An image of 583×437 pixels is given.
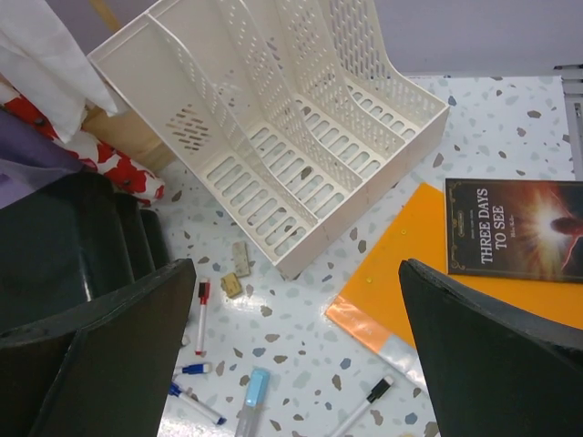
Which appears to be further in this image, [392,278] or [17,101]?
[392,278]

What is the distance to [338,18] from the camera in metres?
0.53

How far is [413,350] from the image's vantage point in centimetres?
45.6

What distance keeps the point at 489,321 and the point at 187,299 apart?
10.6cm

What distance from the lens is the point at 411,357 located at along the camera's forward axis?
0.45 metres

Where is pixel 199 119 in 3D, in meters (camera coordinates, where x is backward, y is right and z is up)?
(-0.540, -0.149, 0.158)

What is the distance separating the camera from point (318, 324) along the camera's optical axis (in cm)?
50.0

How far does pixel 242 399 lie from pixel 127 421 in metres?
0.43

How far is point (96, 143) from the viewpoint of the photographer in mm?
427

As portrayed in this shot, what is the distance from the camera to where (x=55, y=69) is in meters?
0.33

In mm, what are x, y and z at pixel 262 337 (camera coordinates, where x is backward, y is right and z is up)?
(-508, -51, -161)

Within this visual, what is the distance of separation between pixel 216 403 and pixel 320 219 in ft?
0.95

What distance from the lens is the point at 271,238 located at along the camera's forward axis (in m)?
0.56

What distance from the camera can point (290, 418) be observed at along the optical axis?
1.516 ft

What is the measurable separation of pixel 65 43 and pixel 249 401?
444 millimetres

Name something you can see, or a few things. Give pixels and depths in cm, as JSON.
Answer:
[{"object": "dark book", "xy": [515, 228], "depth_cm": 48.7}, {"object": "file rack", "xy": [273, 118], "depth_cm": 60.5}]

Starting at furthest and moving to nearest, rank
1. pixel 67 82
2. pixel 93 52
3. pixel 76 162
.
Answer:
pixel 76 162 > pixel 93 52 > pixel 67 82
